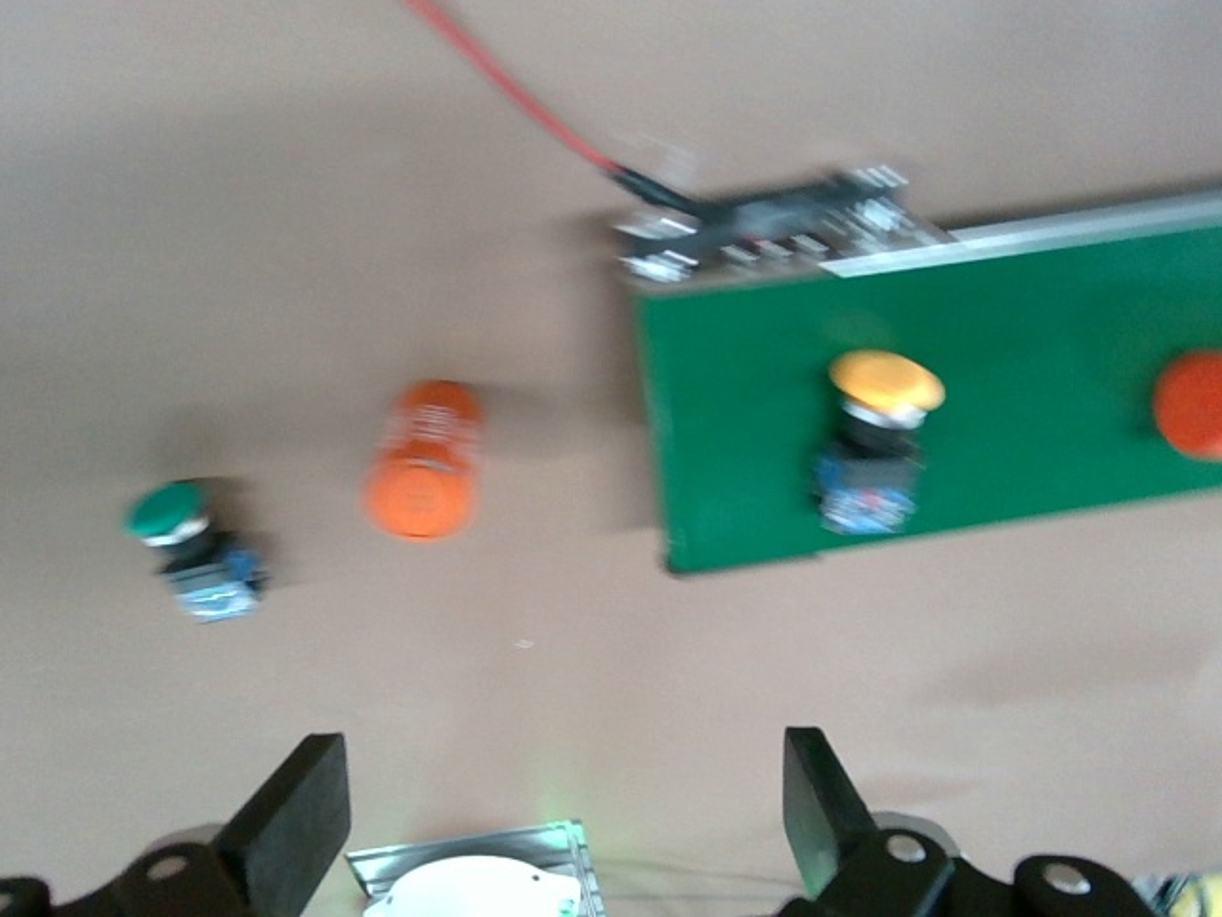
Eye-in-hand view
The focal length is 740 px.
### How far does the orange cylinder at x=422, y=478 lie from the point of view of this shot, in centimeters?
Depth: 32.2 cm.

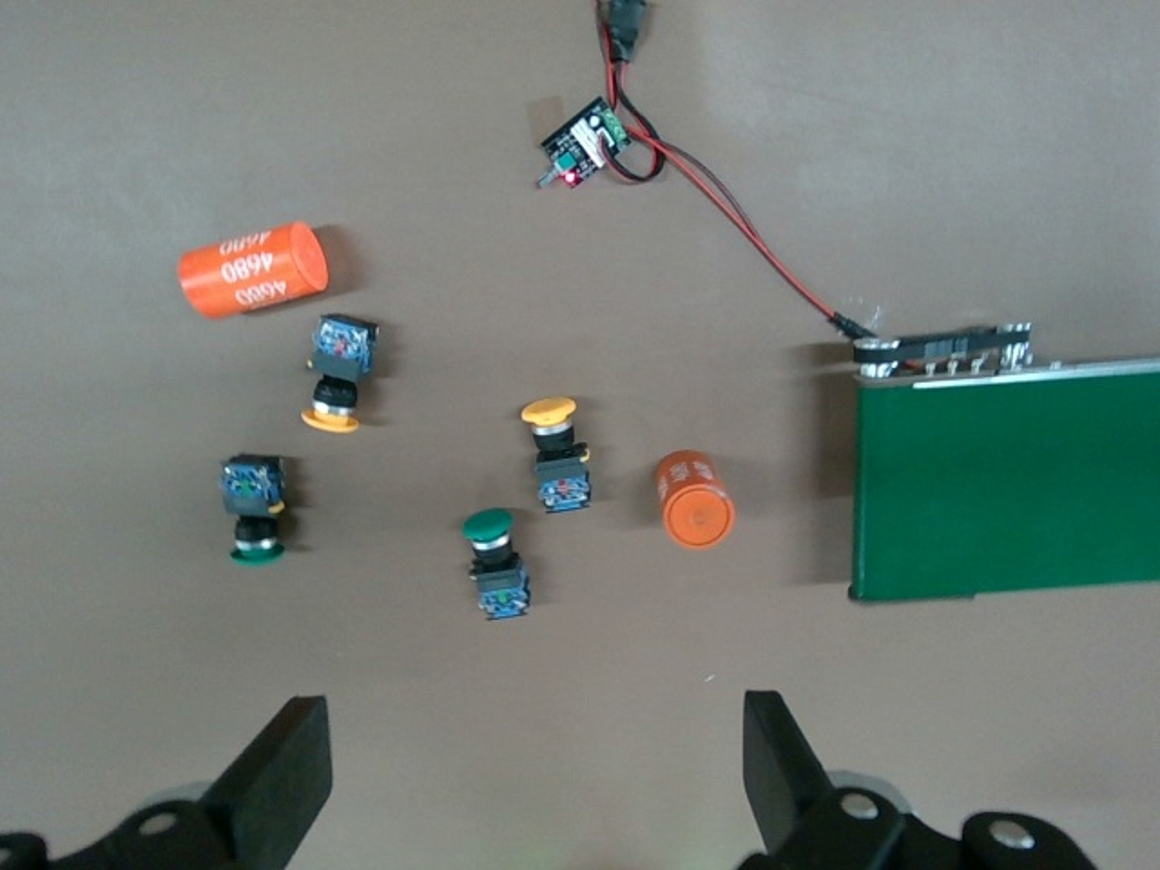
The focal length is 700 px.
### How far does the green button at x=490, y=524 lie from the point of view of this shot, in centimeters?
Depth: 51.6 cm.

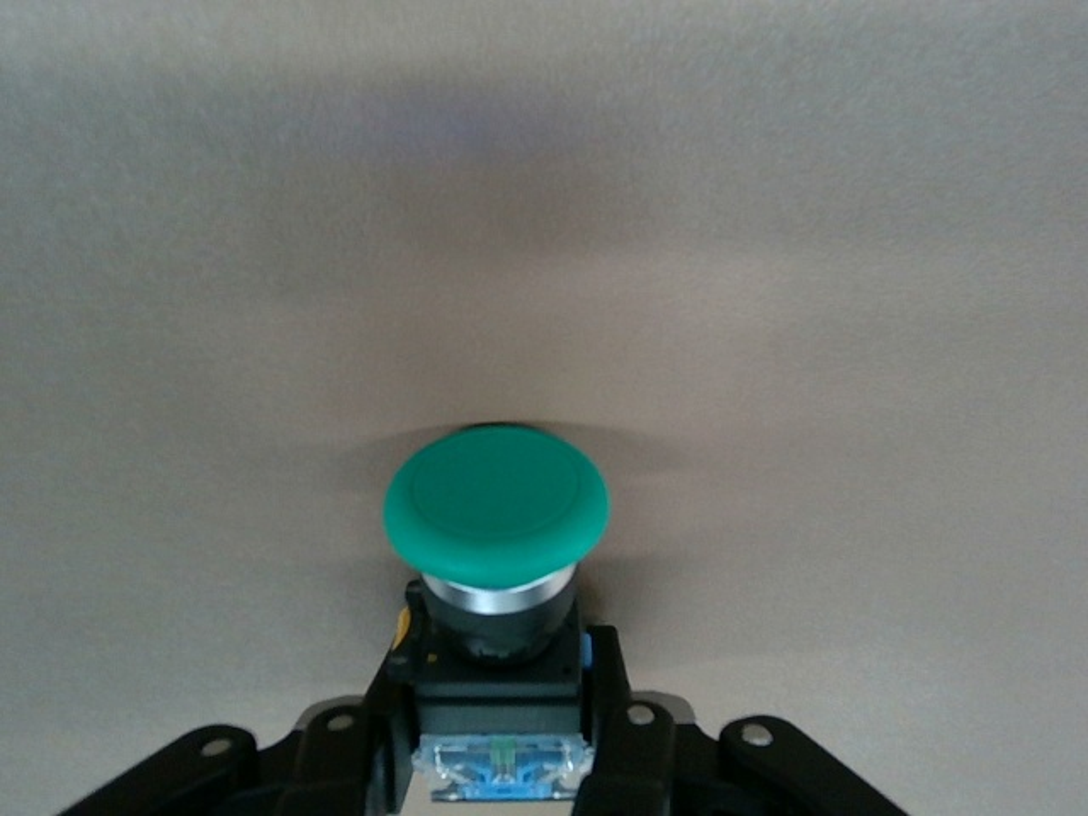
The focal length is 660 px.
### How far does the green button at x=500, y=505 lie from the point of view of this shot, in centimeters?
Depth: 11.1 cm.

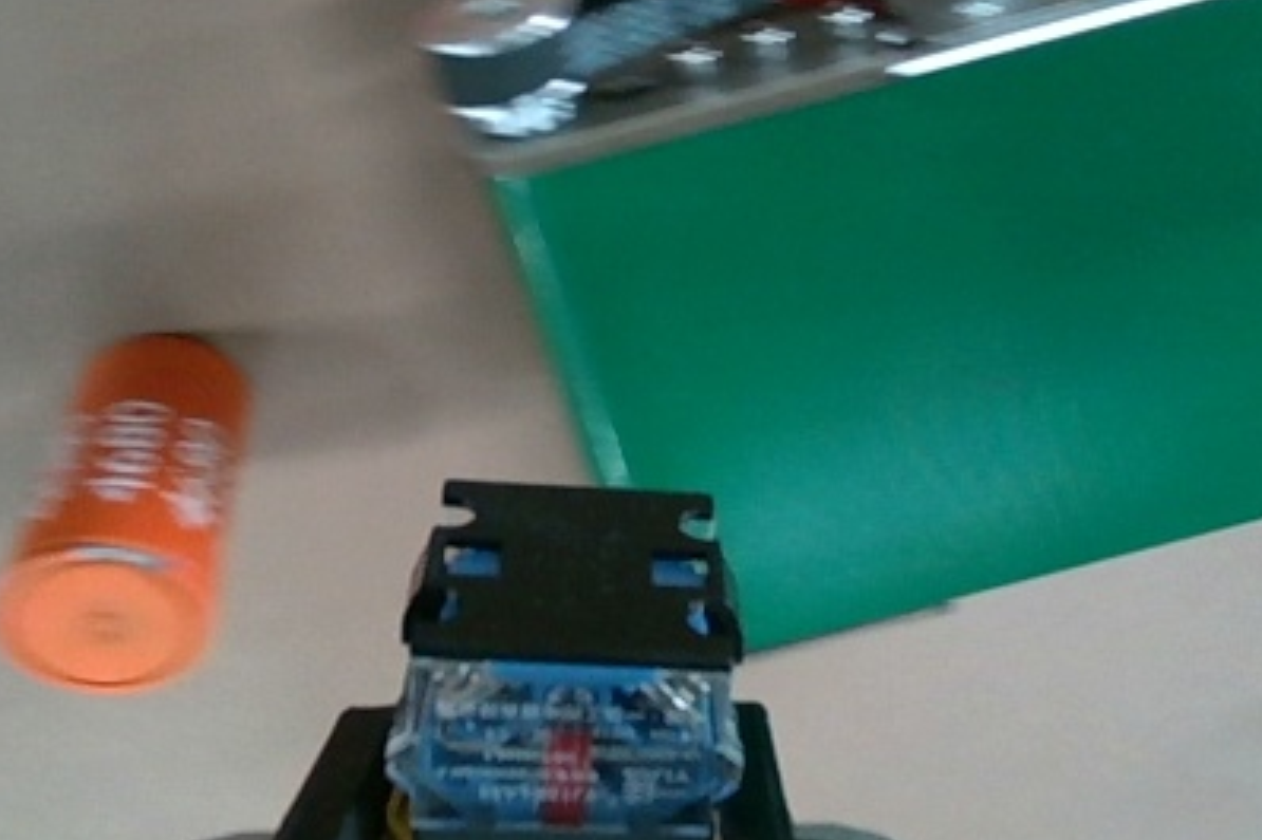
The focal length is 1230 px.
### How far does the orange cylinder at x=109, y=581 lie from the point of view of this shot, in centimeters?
Depth: 25.8 cm.

